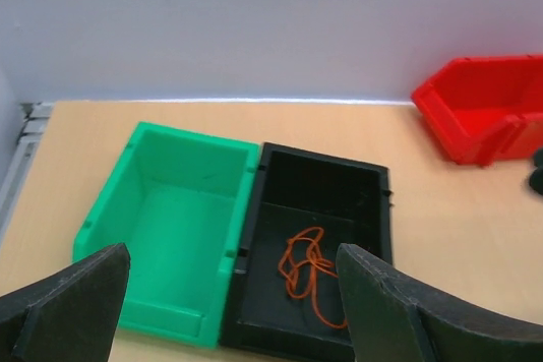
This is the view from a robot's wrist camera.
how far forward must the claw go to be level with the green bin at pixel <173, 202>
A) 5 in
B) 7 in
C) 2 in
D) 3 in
B)
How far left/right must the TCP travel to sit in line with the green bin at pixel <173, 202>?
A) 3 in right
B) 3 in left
B)
